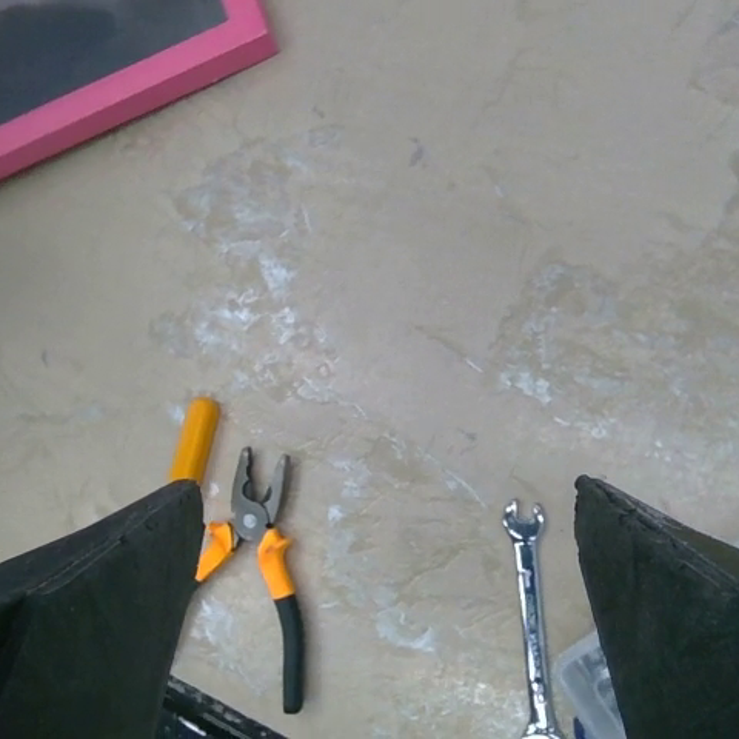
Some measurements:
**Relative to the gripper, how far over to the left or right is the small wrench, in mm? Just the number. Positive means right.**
69

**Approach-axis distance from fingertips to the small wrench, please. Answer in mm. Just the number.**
97

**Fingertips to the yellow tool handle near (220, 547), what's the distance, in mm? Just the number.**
251

